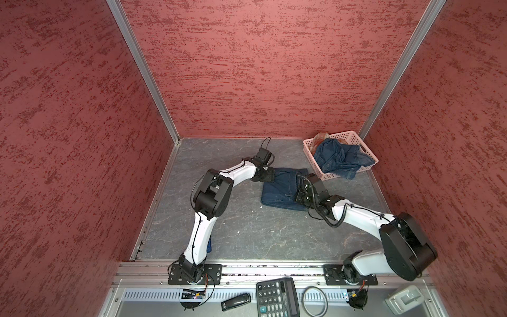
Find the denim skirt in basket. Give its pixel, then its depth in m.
(333, 156), 1.040 m
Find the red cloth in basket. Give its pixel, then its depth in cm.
(320, 136), 111.0 cm
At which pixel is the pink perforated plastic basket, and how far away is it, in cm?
(352, 139), 118.9 cm
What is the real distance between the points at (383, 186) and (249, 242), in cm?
78.2
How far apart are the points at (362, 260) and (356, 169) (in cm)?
45.2
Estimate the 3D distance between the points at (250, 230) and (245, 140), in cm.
57.2
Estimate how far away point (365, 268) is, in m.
0.609
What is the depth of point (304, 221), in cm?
90.1
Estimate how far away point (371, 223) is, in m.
0.507
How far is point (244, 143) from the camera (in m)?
1.219
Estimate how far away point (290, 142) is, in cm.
123.2
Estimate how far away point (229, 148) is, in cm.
119.4
